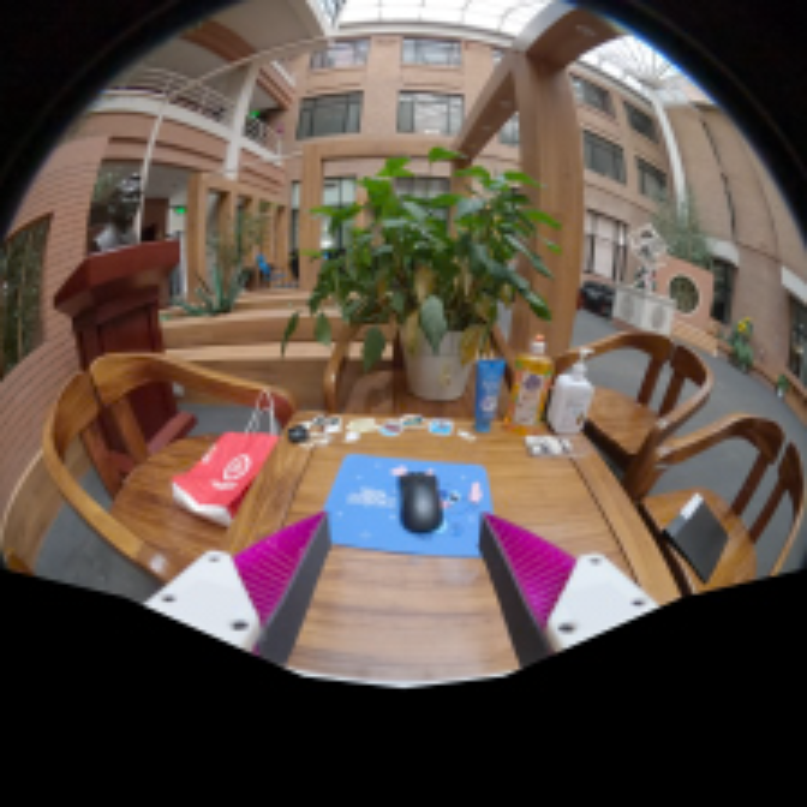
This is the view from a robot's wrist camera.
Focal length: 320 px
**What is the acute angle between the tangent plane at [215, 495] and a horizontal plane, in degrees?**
17 degrees.

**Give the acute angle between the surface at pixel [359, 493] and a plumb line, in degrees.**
89 degrees.

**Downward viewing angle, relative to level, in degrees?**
28 degrees.

